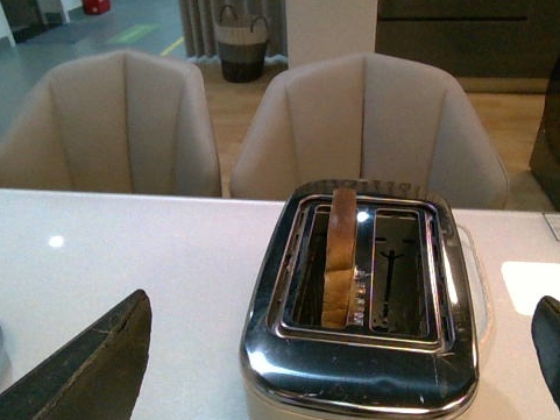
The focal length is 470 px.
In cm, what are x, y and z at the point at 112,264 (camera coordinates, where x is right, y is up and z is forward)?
(-23.4, -7.6, 65.9)

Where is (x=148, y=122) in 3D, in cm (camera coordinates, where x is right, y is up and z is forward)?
(-27.2, 18.1, 97.2)

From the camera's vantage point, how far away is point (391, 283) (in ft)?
1.492

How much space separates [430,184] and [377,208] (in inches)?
19.51

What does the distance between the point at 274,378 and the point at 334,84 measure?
0.698 meters

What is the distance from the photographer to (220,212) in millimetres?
765

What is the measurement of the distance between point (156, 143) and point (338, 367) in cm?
79.3

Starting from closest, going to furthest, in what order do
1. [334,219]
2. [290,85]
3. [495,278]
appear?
[334,219] → [495,278] → [290,85]

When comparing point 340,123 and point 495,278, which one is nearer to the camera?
point 495,278

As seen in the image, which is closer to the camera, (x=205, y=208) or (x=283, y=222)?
(x=283, y=222)

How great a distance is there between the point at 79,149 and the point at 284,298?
2.697 feet

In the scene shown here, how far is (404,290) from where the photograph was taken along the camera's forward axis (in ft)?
1.442

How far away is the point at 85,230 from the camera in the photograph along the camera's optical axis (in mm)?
730

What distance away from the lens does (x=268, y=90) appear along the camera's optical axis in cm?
88.4

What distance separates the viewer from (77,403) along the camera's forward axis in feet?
0.242

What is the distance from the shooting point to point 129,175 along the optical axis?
3.369ft

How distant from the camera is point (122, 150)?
1.010 meters

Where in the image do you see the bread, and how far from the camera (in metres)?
(338, 256), 0.314 metres
